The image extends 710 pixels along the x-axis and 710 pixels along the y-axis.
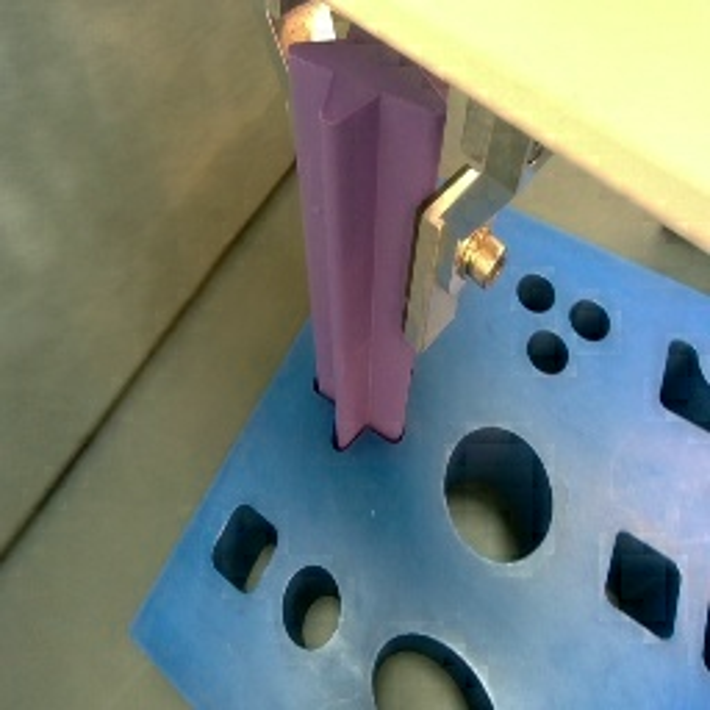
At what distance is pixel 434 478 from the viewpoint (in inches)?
6.98

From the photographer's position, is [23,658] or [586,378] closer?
[586,378]

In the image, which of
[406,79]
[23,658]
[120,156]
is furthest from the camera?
[120,156]

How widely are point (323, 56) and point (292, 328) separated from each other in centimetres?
18.2

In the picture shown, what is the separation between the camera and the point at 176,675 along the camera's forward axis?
0.514ft

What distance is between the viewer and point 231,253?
311 mm

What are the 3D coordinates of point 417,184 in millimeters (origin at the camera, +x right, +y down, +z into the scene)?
(18, -33, 111)

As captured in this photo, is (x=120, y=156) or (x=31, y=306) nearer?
(x=31, y=306)

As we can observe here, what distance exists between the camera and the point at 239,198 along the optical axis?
31.0 cm

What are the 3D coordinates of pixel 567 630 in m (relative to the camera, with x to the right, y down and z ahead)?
(0.077, 0.072, 0.150)

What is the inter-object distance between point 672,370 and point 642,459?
54 mm

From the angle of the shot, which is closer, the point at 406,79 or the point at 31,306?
the point at 406,79

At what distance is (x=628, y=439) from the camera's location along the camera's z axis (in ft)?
0.580

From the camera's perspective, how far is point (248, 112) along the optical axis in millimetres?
313

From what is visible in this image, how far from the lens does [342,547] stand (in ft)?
0.552

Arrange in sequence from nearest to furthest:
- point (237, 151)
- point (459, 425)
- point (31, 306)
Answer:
point (459, 425)
point (31, 306)
point (237, 151)

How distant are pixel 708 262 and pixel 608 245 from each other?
59 mm

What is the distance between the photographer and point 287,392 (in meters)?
0.200

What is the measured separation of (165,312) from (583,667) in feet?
0.849

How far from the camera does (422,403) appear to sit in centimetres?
19.1

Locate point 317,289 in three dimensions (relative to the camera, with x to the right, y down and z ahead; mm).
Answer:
(-10, -18, 151)

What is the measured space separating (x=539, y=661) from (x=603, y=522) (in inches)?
1.87

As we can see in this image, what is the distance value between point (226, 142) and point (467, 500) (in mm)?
238
